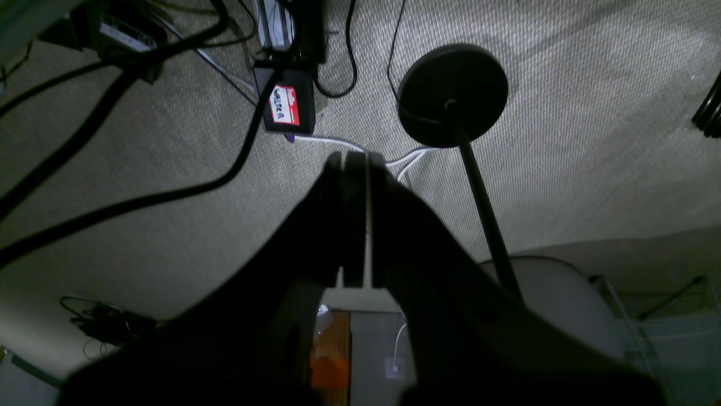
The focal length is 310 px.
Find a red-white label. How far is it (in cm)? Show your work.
Position in the image: (284, 107)
Endpoints: (280, 86), (286, 124)
Span in the image = √((286 - 280)² + (124 - 86)²) = 38 px
Actual span ≈ 6.5 cm
Distance = focal length · actual span / span in the image = 310 · 6.5 / 38 = 53.0 cm
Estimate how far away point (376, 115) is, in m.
0.600
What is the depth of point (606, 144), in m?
0.642
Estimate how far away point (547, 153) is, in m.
0.663
